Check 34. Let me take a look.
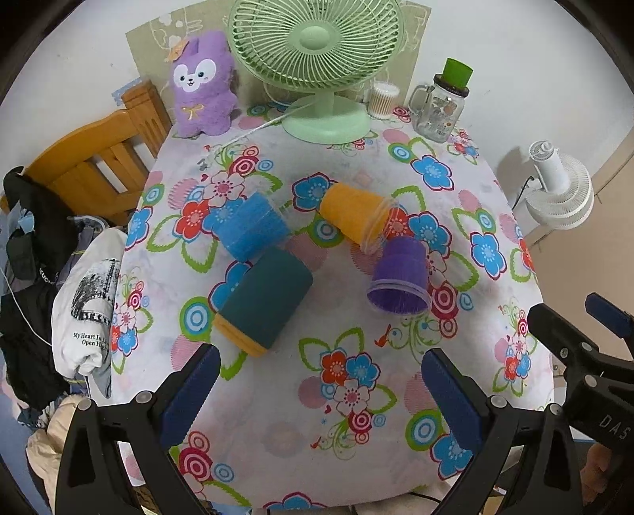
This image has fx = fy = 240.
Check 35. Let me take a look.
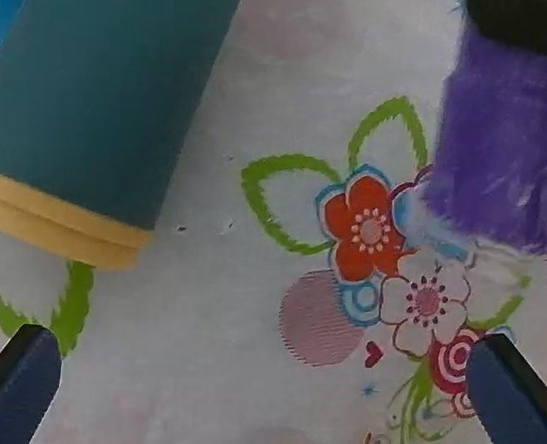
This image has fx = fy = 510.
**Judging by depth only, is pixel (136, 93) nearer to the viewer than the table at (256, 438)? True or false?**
true

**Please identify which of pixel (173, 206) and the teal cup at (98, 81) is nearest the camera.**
That would be the teal cup at (98, 81).

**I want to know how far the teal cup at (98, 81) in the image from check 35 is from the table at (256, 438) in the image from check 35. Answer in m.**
Somewhere around 0.144 metres.

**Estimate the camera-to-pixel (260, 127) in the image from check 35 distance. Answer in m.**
Depth: 0.188 metres.

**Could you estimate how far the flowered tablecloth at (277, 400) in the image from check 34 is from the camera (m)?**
It's 0.249 metres away.

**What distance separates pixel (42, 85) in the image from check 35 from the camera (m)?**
Approximately 0.122 metres.

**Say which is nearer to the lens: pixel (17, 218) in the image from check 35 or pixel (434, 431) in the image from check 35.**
That would be pixel (17, 218) in the image from check 35.

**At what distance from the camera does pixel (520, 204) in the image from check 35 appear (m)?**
0.107 metres or so.

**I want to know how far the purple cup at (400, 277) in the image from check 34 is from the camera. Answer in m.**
0.231 metres, roughly.

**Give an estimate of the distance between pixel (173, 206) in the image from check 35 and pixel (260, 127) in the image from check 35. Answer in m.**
Just about 0.043 metres.

